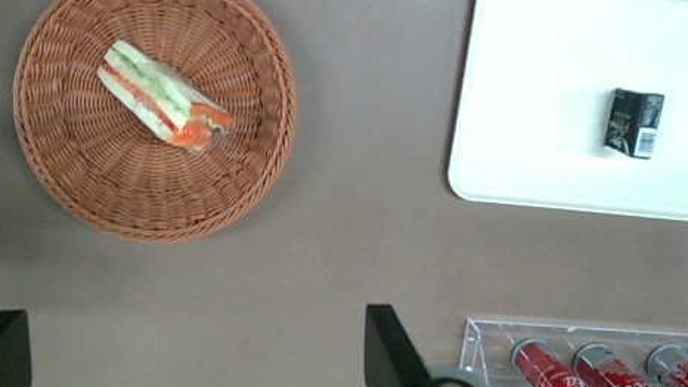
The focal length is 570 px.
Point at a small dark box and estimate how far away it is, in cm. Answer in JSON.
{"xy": [634, 123], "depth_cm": 63.3}
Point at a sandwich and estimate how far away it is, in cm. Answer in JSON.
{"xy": [163, 96], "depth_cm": 54.4}
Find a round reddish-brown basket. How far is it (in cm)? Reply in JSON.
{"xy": [81, 173], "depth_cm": 63.3}
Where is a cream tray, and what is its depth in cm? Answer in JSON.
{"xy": [539, 129], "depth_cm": 67.2}
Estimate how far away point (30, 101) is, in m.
0.595
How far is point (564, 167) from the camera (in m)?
0.681
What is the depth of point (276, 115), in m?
0.620
